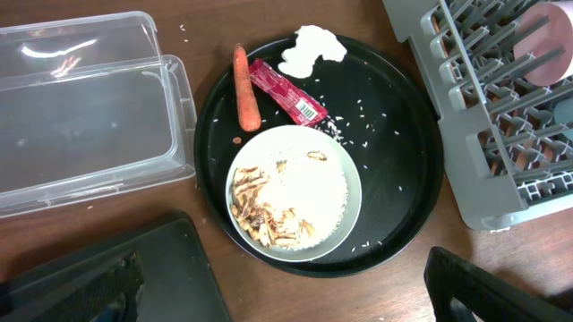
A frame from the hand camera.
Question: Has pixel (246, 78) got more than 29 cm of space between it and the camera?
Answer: yes

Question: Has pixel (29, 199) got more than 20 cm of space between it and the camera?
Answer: yes

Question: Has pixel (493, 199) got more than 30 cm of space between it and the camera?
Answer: yes

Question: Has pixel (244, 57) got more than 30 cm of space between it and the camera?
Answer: yes

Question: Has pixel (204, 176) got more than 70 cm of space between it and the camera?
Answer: no

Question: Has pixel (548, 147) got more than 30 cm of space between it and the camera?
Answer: yes

